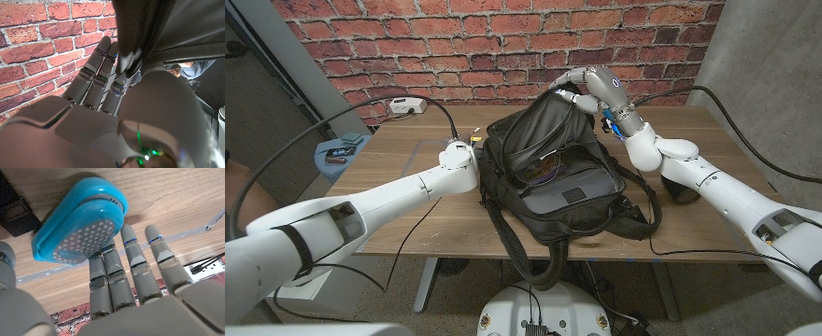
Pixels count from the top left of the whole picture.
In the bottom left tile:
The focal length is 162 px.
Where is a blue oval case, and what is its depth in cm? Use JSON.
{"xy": [81, 221], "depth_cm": 11.5}
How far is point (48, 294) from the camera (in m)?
0.31
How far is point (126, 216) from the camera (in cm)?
17.5
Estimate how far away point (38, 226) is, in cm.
14.0
